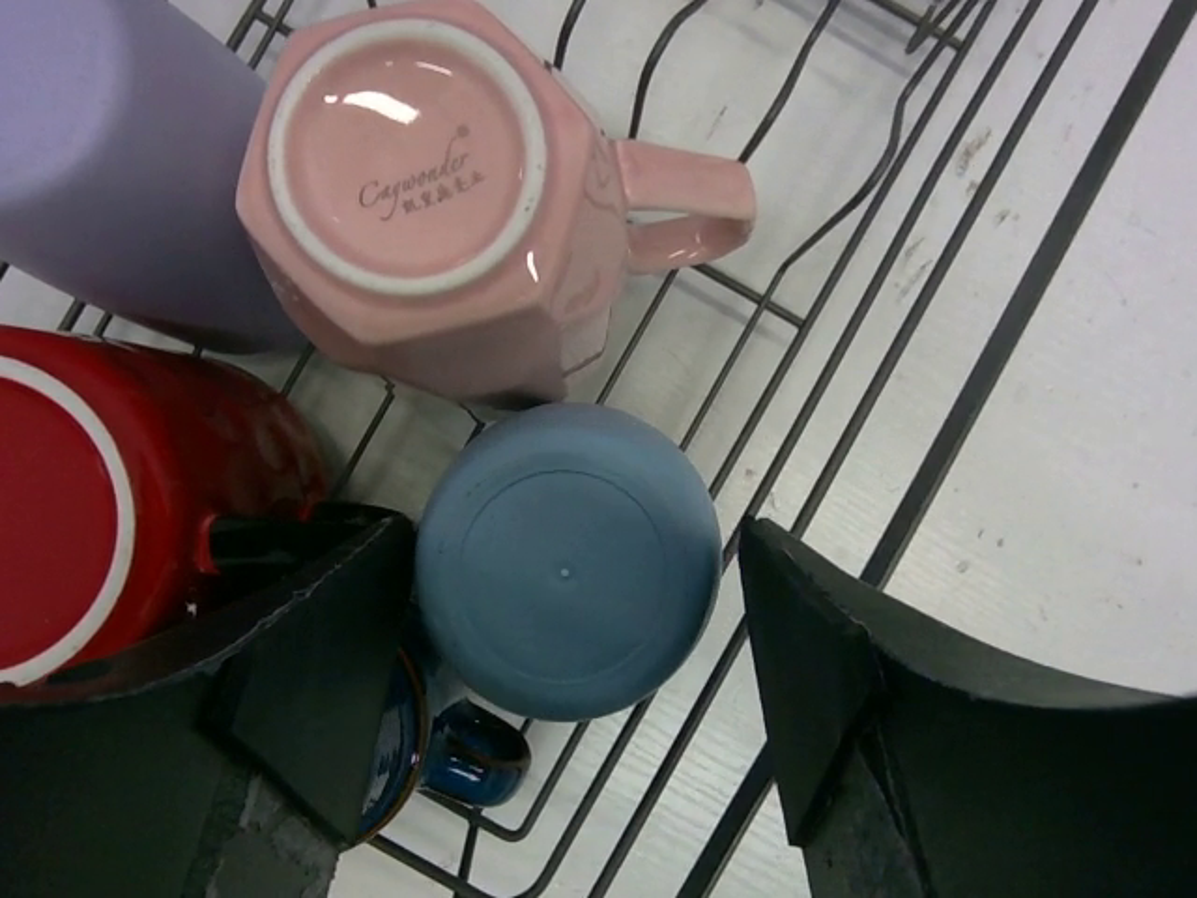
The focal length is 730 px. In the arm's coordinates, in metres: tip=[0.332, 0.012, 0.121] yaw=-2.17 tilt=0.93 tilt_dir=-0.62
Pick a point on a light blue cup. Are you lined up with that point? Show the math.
Light blue cup: pixel (567, 547)
Going straight down, the gripper lands at: (569, 575)
Offset right in the image ≈ 0.000 m
Offset up in the image ≈ 0.006 m
Image right, in the arm's axes = (cos(yaw), sin(yaw)) = (cos(-2.17), sin(-2.17)) = (-0.564, -0.826)
Image up, in the arm's axes = (-sin(yaw), cos(yaw)) = (0.826, -0.564)
Move = offset right × image right + offset up × image up = 0.000 × (-0.564, -0.826) + 0.006 × (0.826, -0.564) = (0.005, -0.003) m
Target = tip + move = (0.332, 0.012) + (0.005, -0.003) = (0.337, 0.009) m
Distance to move = √(0.005² + (-0.003)²) = 0.006 m
Lined up (within 0.02 m)? 0.006 < 0.02, so yes
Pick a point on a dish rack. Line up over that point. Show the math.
Dish rack: pixel (642, 799)
Going straight down, the gripper lands at: (569, 575)
Offset right in the image ≈ 0.025 m
Offset up in the image ≈ -0.087 m
Image right, in the arm's axes = (cos(yaw), sin(yaw)) = (cos(-2.17), sin(-2.17)) = (-0.564, -0.826)
Image up, in the arm's axes = (-sin(yaw), cos(yaw)) = (0.826, -0.564)
Move = offset right × image right + offset up × image up = 0.025 × (-0.564, -0.826) + (-0.087) × (0.826, -0.564) = (-0.086, 0.028) m
Target = tip + move = (0.332, 0.012) + (-0.086, 0.028) = (0.246, 0.040) m
Distance to move = √((-0.086)² + 0.028²) = 0.090 m
Lined up to begin with (within 0.02 m)? 0.090 ≥ 0.02, so no
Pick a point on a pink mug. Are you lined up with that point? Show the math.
Pink mug: pixel (434, 201)
Going straight down, the gripper lands at: (569, 575)
Offset right in the image ≈ -0.022 m
Offset up in the image ≈ 0.065 m
Image right, in the arm's axes = (cos(yaw), sin(yaw)) = (cos(-2.17), sin(-2.17)) = (-0.564, -0.826)
Image up, in the arm's axes = (-sin(yaw), cos(yaw)) = (0.826, -0.564)
Move = offset right × image right + offset up × image up = -0.022 × (-0.564, -0.826) + 0.065 × (0.826, -0.564) = (0.066, -0.018) m
Target = tip + move = (0.332, 0.012) + (0.066, -0.018) = (0.398, -0.006) m
Distance to move = √(0.066² + (-0.018)²) = 0.068 m
Lined up (within 0.02 m)? 0.068 ≥ 0.02, so no
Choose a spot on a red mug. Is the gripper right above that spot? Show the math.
Red mug: pixel (135, 448)
Going straight down, the gripper lands at: (569, 575)
Offset right in the image ≈ -0.088 m
Offset up in the image ≈ 0.026 m
Image right, in the arm's axes = (cos(yaw), sin(yaw)) = (cos(-2.17), sin(-2.17)) = (-0.564, -0.826)
Image up, in the arm's axes = (-sin(yaw), cos(yaw)) = (0.826, -0.564)
Move = offset right × image right + offset up × image up = -0.088 × (-0.564, -0.826) + 0.026 × (0.826, -0.564) = (0.071, 0.058) m
Target = tip + move = (0.332, 0.012) + (0.071, 0.058) = (0.403, 0.070) m
Distance to move = √(0.071² + 0.058²) = 0.092 m
Lined up (within 0.02 m)? 0.092 ≥ 0.02, so no
